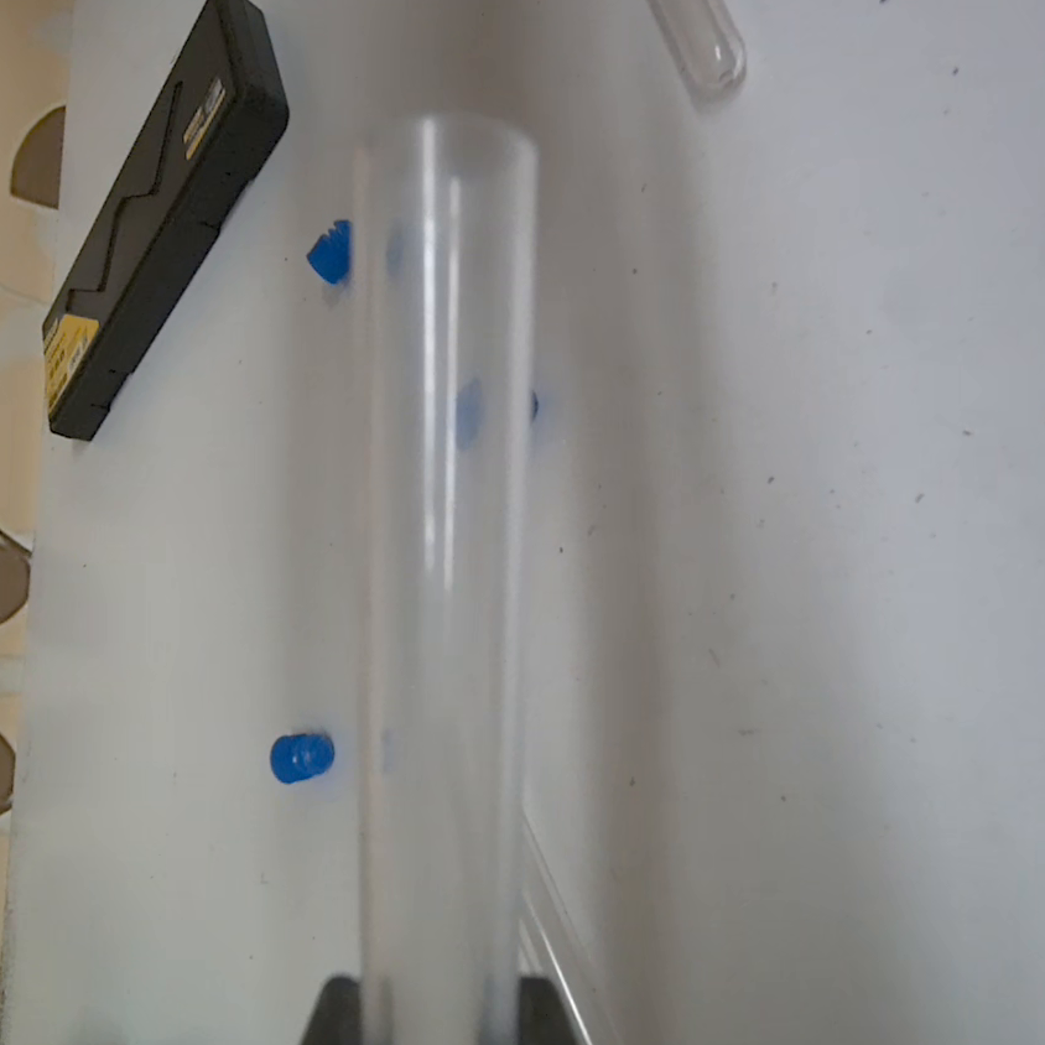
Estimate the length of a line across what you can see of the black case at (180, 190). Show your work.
Physical size ≈ 24.9 cm
Edges: (55, 433), (265, 25)
Size in pixels = √((265 - 55)² + (433 - 25)²) = 459 px
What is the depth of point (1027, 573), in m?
0.152
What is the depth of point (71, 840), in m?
0.462
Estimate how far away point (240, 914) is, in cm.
32.7
